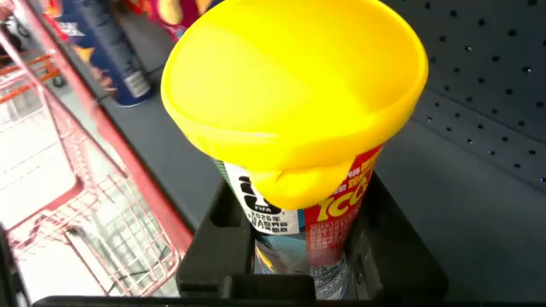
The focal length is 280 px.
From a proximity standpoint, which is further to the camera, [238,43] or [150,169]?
[150,169]

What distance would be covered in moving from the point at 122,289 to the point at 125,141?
1.062m

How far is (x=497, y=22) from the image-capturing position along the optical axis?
248 mm

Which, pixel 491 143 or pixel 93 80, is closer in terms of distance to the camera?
pixel 491 143

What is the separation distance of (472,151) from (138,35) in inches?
23.47

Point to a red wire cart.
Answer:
(59,170)

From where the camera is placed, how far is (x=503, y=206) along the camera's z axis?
285 mm

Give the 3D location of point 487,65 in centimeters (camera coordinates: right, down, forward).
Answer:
(20.4, -8.8, 27.0)

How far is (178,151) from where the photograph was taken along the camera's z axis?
0.362 meters

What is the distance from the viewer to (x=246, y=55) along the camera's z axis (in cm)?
6.5

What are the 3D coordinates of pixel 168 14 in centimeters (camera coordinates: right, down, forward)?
(-18.4, -24.6, 48.1)

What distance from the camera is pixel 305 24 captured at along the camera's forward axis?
67 millimetres

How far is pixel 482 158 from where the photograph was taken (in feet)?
1.048

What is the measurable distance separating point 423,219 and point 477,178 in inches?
3.32

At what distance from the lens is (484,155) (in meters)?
0.317

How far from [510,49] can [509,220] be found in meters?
0.161

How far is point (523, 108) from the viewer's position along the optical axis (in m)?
0.267

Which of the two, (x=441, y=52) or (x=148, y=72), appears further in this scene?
(x=148, y=72)
